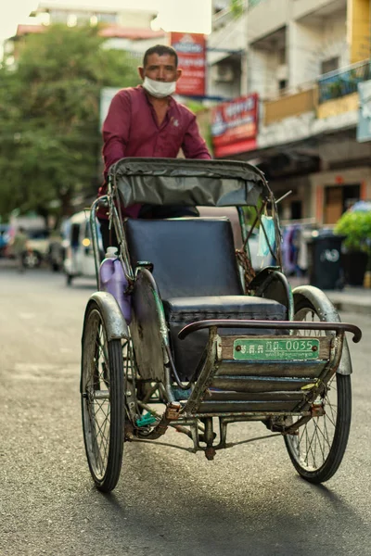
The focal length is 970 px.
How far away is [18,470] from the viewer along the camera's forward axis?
15.8 ft

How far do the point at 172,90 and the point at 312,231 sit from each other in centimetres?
1635

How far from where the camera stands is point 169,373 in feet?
13.9

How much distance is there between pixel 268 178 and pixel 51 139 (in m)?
11.8

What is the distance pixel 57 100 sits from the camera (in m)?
42.5

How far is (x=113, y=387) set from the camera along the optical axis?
162 inches

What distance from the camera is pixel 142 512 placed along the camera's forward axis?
409 cm

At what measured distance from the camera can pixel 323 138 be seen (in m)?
24.8

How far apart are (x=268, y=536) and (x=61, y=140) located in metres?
38.2

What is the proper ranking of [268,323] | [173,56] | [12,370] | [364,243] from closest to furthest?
[268,323] → [173,56] → [12,370] → [364,243]

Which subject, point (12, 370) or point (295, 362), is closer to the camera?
point (295, 362)

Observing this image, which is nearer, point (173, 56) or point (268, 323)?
point (268, 323)

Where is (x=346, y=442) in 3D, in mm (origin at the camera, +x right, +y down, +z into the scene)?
(710, 727, 4297)

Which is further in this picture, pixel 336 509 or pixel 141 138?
pixel 141 138

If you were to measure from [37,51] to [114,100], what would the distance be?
3825 centimetres

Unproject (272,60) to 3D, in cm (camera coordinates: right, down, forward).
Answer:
(304, -762, 3409)

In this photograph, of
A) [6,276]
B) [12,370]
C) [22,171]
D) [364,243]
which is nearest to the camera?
[12,370]

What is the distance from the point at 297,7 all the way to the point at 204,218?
25.9 metres

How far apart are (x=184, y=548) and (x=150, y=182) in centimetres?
212

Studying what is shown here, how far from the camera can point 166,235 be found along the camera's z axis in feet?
16.3

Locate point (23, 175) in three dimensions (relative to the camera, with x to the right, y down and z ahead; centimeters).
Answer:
(-681, -431, 4094)

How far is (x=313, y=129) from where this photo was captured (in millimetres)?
26141

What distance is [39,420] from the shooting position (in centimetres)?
614
